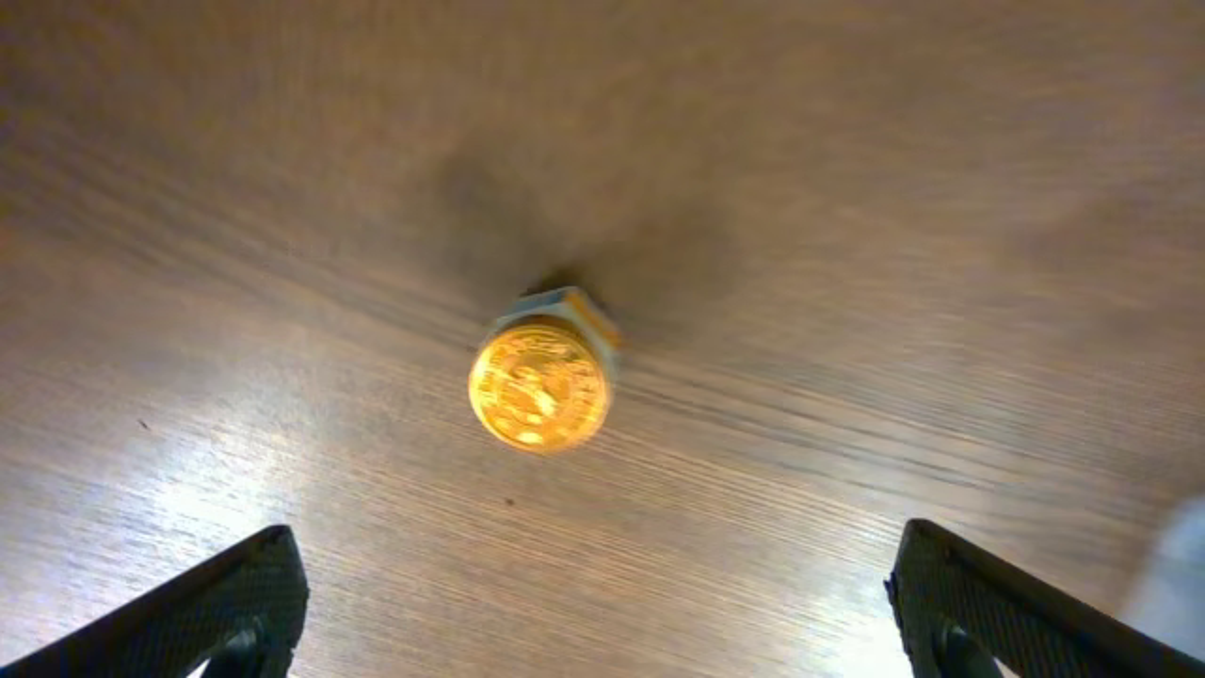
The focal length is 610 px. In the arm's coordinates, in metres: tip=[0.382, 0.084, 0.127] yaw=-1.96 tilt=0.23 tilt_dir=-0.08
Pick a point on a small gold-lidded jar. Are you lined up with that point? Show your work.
Small gold-lidded jar: pixel (541, 379)
Going straight down, the gripper lands at: (628, 349)
Error right in the picture ≈ -0.023 m
Error up in the picture ≈ 0.004 m
Picture right, in the arm's axes = (cos(yaw), sin(yaw)) = (cos(-1.96), sin(-1.96)) = (-0.379, -0.925)
Picture up, in the arm's axes = (-sin(yaw), cos(yaw)) = (0.925, -0.379)
Move = error right · picture right + error up · picture up = -0.023 · (-0.379, -0.925) + 0.004 · (0.925, -0.379) = (0.012, 0.020) m
New position = tip + move = (0.382, 0.084) + (0.012, 0.020) = (0.394, 0.104) m
Length of the move = √(0.012² + 0.020²) = 0.023 m
Lined up (within 0.02 m)? 0.023 ≥ 0.02, so no
